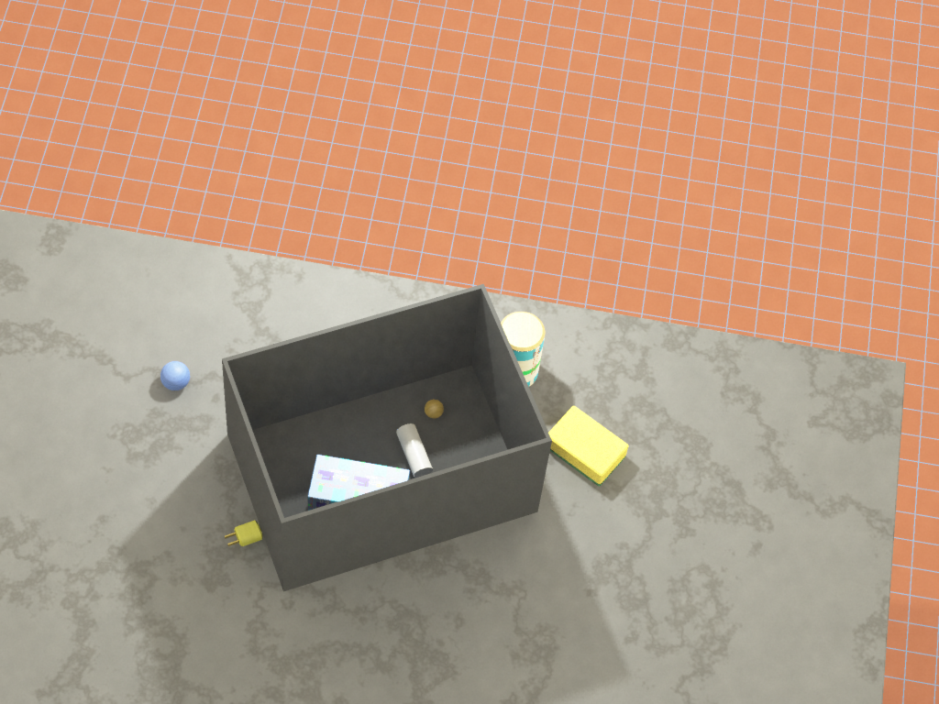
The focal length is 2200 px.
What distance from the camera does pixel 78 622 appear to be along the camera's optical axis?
301.2cm

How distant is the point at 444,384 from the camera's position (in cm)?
323.0

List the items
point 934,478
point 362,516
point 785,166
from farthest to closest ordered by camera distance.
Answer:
point 785,166, point 934,478, point 362,516

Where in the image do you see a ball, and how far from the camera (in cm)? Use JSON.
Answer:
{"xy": [175, 376], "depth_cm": 316.8}

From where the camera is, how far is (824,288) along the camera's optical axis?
425.7 centimetres

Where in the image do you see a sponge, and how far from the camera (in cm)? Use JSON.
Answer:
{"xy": [587, 445], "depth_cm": 315.7}

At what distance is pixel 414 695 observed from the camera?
2990 mm

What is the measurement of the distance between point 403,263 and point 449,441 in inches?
42.88

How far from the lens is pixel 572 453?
10.334 feet

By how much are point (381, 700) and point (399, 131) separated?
1.669m

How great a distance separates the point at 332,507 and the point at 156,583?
0.327 metres

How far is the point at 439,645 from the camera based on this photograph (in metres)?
3.028

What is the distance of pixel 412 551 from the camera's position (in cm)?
309.6

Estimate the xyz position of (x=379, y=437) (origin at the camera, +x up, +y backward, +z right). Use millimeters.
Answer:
(-124, -3180, -130)

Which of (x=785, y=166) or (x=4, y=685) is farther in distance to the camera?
(x=785, y=166)

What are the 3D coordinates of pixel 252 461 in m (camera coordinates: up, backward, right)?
(-0.148, -2.973, -0.293)

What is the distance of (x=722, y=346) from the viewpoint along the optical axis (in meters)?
3.295

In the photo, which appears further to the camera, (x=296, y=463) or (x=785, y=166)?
(x=785, y=166)

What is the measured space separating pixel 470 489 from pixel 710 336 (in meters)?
0.520
